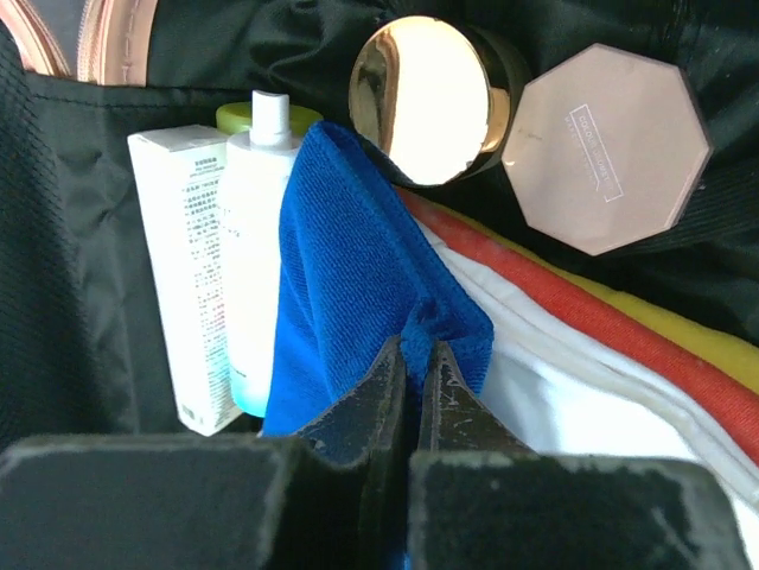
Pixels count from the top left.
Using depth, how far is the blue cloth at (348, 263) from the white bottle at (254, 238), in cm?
5.9 centimeters
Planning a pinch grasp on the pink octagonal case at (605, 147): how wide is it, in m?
0.063 meters
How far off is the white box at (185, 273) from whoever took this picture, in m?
0.234 meters
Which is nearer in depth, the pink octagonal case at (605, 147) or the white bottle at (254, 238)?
the pink octagonal case
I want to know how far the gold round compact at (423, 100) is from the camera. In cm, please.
17.2 centimeters
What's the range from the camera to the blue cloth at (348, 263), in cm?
17.2 centimeters
